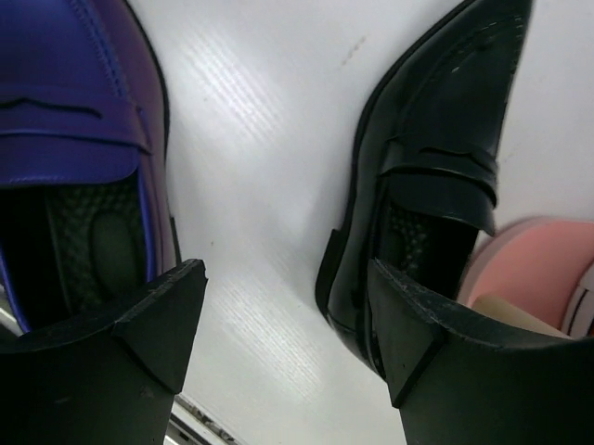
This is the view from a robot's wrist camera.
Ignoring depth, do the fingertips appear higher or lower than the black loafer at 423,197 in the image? Lower.
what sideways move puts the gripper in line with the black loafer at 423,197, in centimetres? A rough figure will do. Right 9 cm.
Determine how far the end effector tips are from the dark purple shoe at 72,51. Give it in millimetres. 168 mm.
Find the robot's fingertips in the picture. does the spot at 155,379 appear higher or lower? Lower.
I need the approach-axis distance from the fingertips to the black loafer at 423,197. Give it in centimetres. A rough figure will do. 8 cm.
